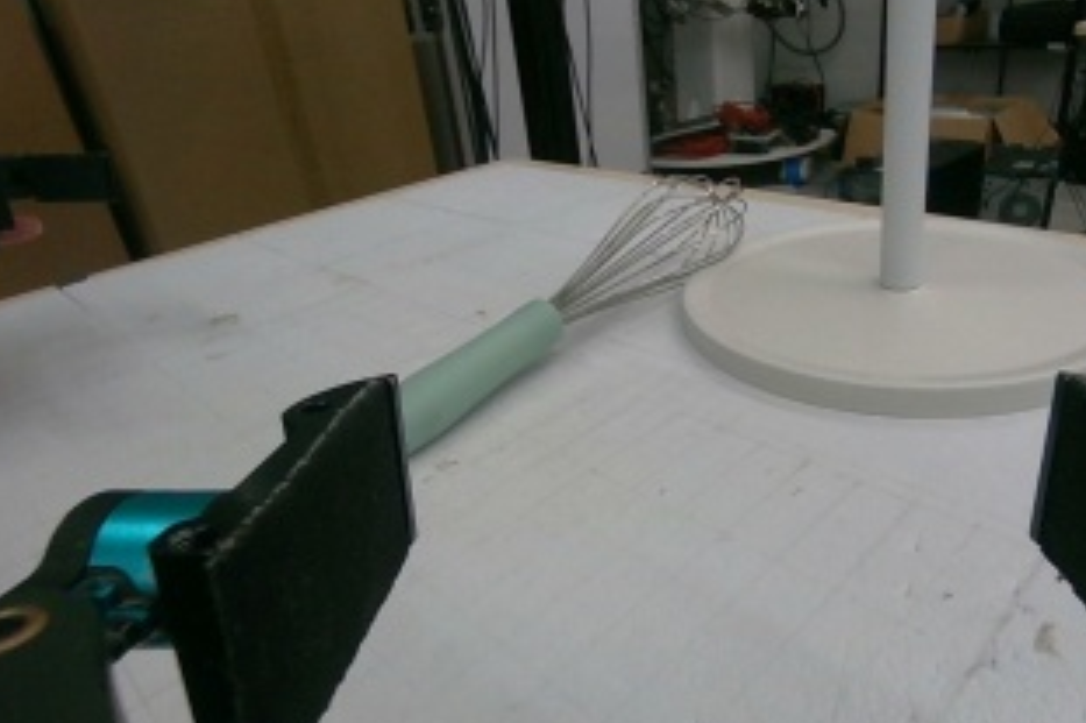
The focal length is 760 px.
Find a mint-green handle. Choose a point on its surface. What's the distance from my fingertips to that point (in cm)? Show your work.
Where the fingertips would meet: at (702, 427), depth ≈ 11.2 cm
Mint-green handle: at (459, 378), depth ≈ 30.3 cm
Forward = object depth - fingertip depth = 30.3 - 11.2 = 19.1 cm
Right of the fingertips ≈ -8.2 cm
Down from the fingertips ≈ -0.8 cm
Distance = √(forward² + right² + down²) = √(19.1² + (-8.2)² + (-0.8)²) = 20.8 cm
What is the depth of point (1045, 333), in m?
0.305
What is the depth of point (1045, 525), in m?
0.097
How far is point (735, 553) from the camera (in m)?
0.224
